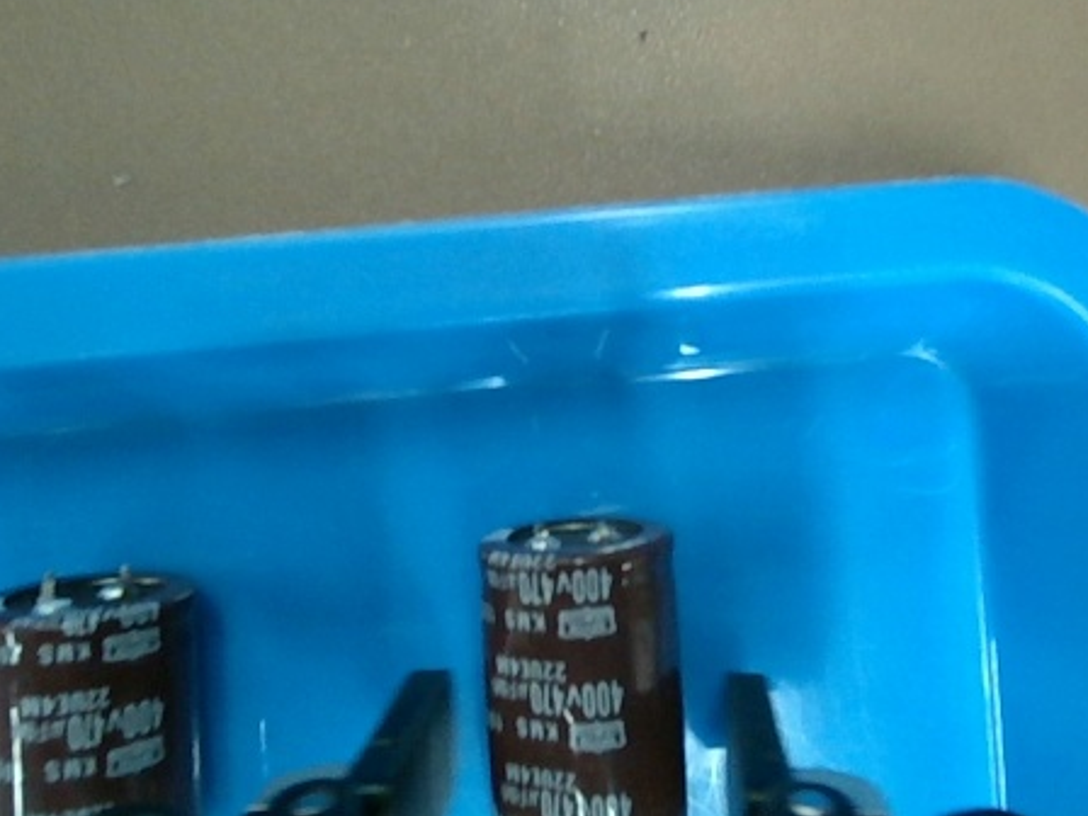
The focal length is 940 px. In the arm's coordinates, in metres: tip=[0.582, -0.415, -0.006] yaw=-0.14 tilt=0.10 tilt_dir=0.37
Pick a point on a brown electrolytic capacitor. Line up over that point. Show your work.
Brown electrolytic capacitor: at (584, 729)
Spot straight below the gripper: (585, 754)
Offset right in the picture ≈ -0.001 m
Offset up in the picture ≈ 0.018 m
Picture right, in the arm's axes = (cos(yaw), sin(yaw)) = (cos(-0.14), sin(-0.14)) = (0.990, -0.140)
Picture up, in the arm's axes = (-sin(yaw), cos(yaw)) = (0.140, 0.990)
Move = offset right × picture right + offset up × picture up = -0.001 × (0.990, -0.140) + 0.018 × (0.140, 0.990) = (0.002, 0.018) m
New position = tip + move = (0.582, -0.415) + (0.002, 0.018) = (0.584, -0.397) m
Distance to move = √(0.002² + 0.018²) = 0.018 m
Lined up to begin with (within 0.02 m)? 0.018 < 0.02, so yes
